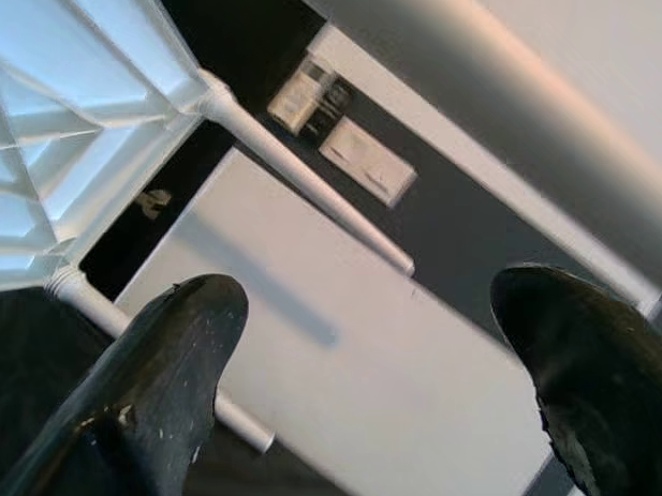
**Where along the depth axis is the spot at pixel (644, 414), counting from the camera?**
6.1 cm.

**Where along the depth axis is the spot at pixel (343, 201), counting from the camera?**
65.4 cm.

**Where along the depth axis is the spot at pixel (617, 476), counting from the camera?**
6.6 cm.

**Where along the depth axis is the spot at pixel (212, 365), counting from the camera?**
8.2 cm.

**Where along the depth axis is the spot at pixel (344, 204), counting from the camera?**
65.6 cm.

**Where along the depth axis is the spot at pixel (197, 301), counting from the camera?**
7.8 cm.

